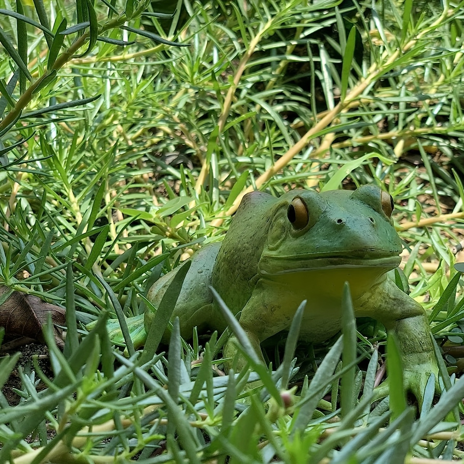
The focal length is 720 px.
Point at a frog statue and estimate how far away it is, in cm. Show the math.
Pixel: (304, 271)
Edges: (158, 280), (420, 305)
Size in pixels = √((420 − 158)² + (305 − 280)²) = 263 px
Actual size ≈ 17.2 cm
Depth = focal length × actual size / size in pixels = 720 × 17.2 / 263 = 47.1 cm
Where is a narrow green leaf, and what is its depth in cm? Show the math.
Pixel: (347, 351)
Edges: (345, 415), (347, 283)
Size in pixels = √((347 − 345)² + (415 − 283)²) = 132 px
Actual size ≈ 5.6 cm
Depth = focal length × actual size / size in pixels = 720 × 5.6 / 132 = 30.5 cm
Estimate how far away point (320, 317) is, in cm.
46.5
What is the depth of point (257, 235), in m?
0.506
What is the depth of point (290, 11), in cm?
63.5
